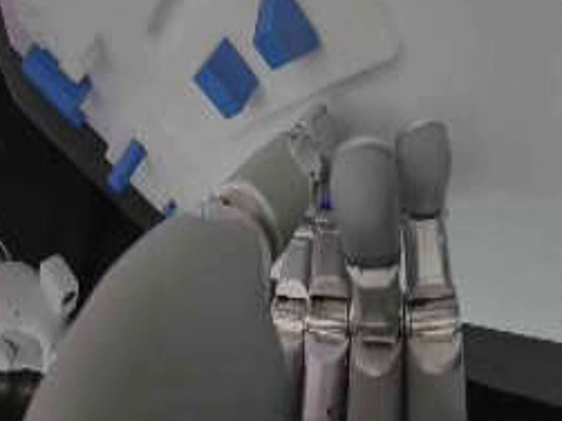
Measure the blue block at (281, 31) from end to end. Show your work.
Actual span ≈ 1.8 cm
Edges: (262, 3), (298, 57)
Apparent span = √((298 − 262)² + (57 − 3)²) = 65 px
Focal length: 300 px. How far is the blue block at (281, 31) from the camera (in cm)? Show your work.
Depth = focal length × actual span ÷ apparent span = 300 × 1.8 ÷ 65 = 8.3 cm
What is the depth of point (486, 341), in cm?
18.9
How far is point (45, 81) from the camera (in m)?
0.210
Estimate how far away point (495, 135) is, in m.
0.082
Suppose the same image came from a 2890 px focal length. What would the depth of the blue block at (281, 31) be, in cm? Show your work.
Depth = focal length × actual span ÷ apparent span = 2890 × 1.8 ÷ 65 = 80.0 cm
